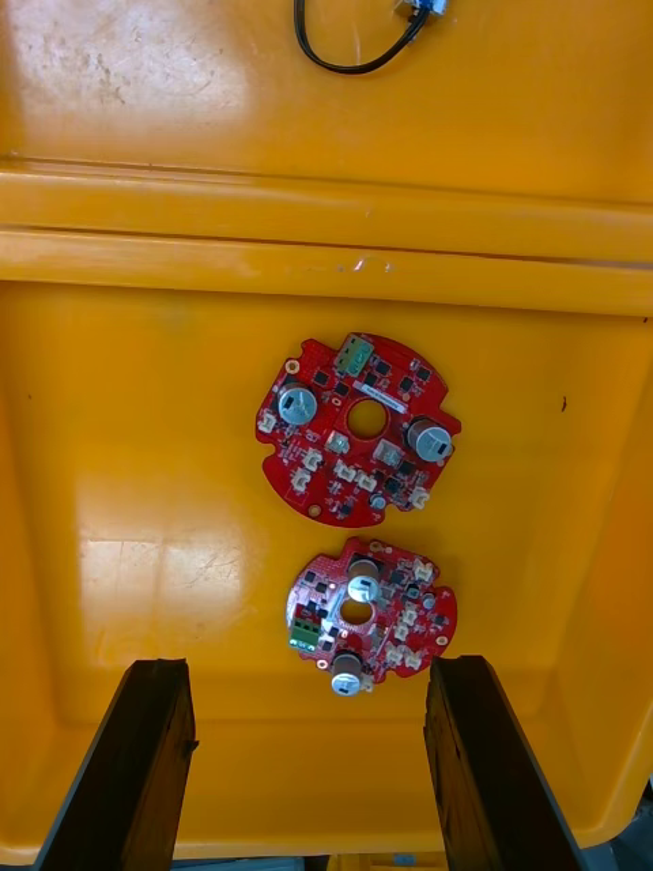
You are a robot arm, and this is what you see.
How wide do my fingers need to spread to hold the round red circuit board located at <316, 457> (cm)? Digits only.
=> 9.0
